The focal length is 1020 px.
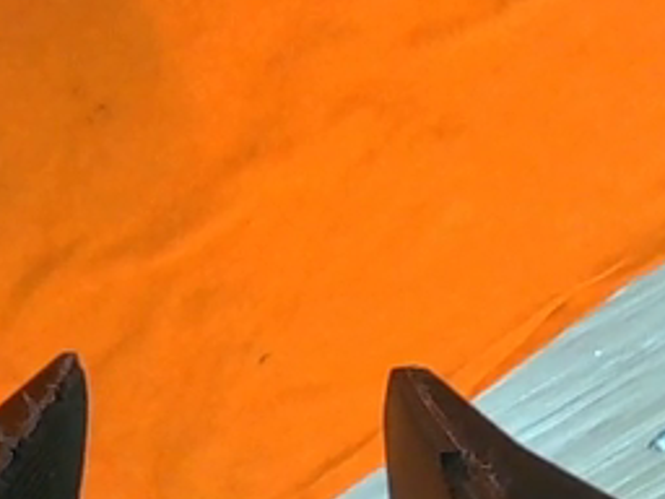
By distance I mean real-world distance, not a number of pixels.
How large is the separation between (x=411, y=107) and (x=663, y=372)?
0.485 feet

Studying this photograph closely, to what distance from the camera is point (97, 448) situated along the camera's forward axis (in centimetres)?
26.5

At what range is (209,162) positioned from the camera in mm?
243

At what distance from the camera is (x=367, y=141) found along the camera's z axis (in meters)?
0.26

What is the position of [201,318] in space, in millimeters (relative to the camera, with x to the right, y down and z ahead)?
(-34, 18, 261)

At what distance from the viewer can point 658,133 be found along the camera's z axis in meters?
0.30

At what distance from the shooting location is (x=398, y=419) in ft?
0.44

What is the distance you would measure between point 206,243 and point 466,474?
161 millimetres

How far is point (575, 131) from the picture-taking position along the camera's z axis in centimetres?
28.4

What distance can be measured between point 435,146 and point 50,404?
16.6cm

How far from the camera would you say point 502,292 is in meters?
0.30

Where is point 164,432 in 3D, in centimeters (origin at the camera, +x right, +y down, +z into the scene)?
(-4.5, 4.9, 27.2)

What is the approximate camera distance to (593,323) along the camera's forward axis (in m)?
0.32

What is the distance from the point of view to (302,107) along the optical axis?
0.810 ft

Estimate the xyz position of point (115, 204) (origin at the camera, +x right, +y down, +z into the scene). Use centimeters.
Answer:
(-5.1, -1.1, 23.8)

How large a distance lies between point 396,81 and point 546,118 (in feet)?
0.16

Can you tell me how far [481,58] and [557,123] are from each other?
0.03m
